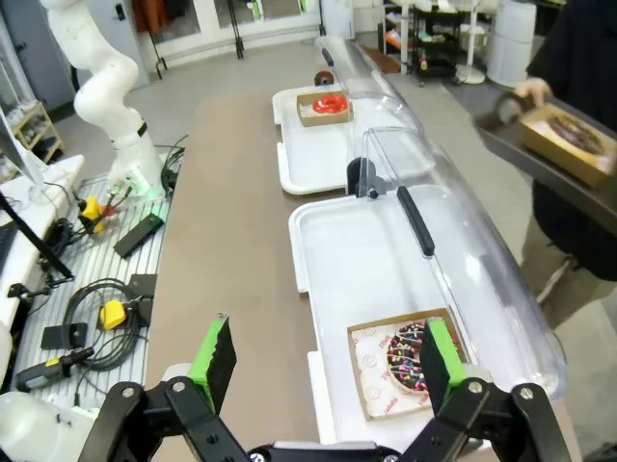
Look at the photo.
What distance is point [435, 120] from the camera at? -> 2.37 m.
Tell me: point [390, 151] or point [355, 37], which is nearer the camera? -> Point [390, 151].
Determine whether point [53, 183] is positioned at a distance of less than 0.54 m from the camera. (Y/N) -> N.
